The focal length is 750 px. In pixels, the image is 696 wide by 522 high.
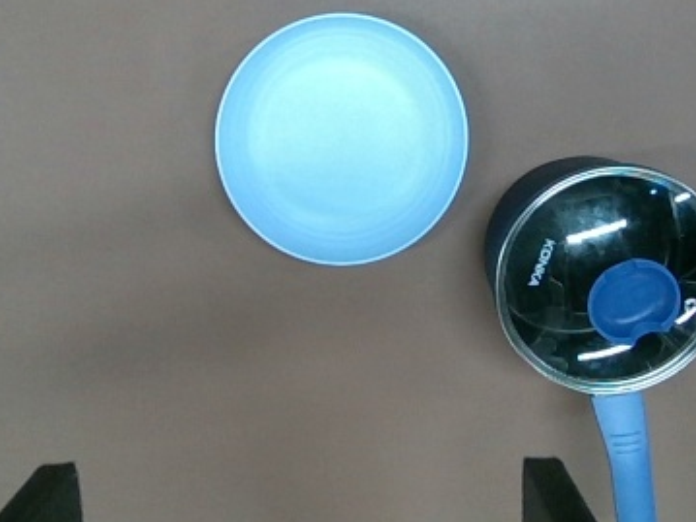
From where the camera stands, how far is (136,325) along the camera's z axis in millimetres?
652

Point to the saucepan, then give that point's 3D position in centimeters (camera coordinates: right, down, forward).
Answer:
(613, 278), at (17.5, 1.1, 49.4)

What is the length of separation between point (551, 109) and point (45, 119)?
0.413m

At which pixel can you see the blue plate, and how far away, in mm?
[342, 138], 606 mm

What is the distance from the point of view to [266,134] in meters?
0.605

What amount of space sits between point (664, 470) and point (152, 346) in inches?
18.20

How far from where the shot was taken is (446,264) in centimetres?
63.4

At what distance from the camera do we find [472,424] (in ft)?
2.192

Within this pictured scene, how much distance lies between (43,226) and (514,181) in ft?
1.298

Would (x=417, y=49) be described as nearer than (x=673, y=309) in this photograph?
No

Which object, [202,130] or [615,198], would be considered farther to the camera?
[202,130]

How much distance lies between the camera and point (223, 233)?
2.070ft

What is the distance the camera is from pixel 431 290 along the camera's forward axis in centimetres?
63.9

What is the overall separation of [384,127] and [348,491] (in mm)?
326

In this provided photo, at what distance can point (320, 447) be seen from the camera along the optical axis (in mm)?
677

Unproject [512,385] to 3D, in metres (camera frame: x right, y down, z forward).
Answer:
(0.143, 0.106, 0.658)

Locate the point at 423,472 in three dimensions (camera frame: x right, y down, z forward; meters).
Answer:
(0.067, 0.186, 0.681)

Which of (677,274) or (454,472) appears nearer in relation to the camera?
(677,274)

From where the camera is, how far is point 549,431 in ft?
2.192
